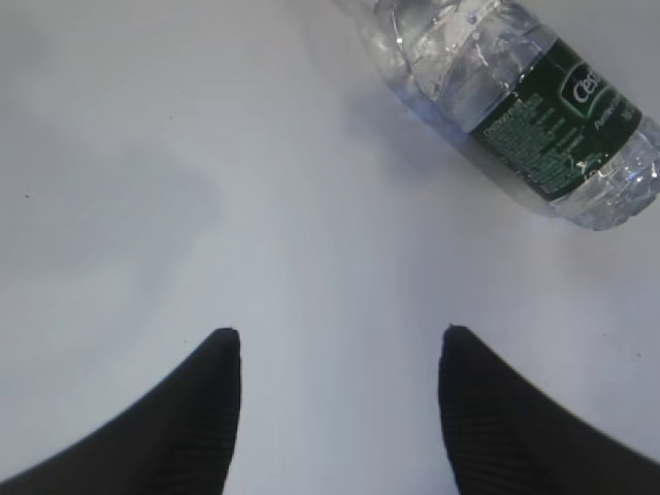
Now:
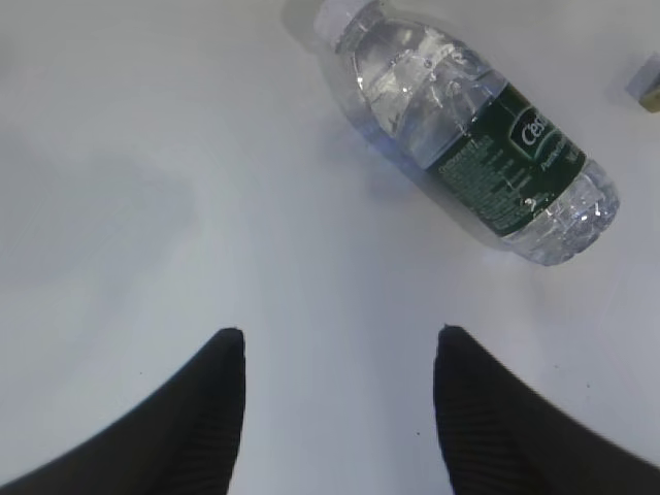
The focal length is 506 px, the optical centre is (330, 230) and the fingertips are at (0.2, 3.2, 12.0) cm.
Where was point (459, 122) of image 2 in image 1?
[506, 81]
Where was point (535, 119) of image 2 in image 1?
[588, 75]
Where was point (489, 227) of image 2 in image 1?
[536, 191]
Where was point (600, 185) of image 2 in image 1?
[657, 143]
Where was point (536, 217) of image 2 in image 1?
[588, 179]
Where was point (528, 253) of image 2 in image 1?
[578, 217]
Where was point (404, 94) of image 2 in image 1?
[447, 53]
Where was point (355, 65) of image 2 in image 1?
[394, 25]
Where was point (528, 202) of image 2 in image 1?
[578, 165]
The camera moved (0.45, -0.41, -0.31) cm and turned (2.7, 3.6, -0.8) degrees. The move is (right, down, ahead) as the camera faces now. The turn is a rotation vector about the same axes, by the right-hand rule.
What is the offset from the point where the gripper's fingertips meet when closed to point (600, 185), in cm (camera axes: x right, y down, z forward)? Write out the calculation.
Same point in image 1: (657, 143)
Lens distortion: small
With the camera's turn undone = (657, 143) rotated by (-2.7, -3.6, 0.8) degrees = (613, 174)
Shift in x = 613 - 600 = 13 px
Pixels from centre = 613 - 330 = 283 px
Depth = (focal length * move right - pixels from centre * move ahead) / shift = (506 * 0.45 - 283 * (-0.31)) / 13 = (227.7 - (-87.73)) / 13 = 315.43 / 13 = 24.3 cm
Right of the camera ≈ 12.8 cm
Down from the camera ≈ -2.2 cm
Offset = (right, down, depth) - fingertips = (12.8, -2.2, 24.3) - (0.2, 3.2, 12.0) = (12.6, -5.4, 12.3) cm
Between the fingers? no
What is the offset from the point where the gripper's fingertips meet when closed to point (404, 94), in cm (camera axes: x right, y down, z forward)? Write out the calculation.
Same point in image 1: (447, 53)
Lens distortion: small, but the parallax is too slight for a reliable depth
Depth by eye ≈ 25.2 cm
Right of the camera = (x - centre x) * depth / focal length = (404 - 330) * 25.2 / 506 = 3.7 cm
Down from the camera = (y - centre y) * depth / focal length = (94 - 230) * 25.2 / 506 = -6.8 cm
Offset = (right, down, depth) - fingertips = (3.7, -6.8, 25.2) - (0.2, 3.2, 12.0) = (3.5, -10.0, 13.2) cm
Between the fingers? no
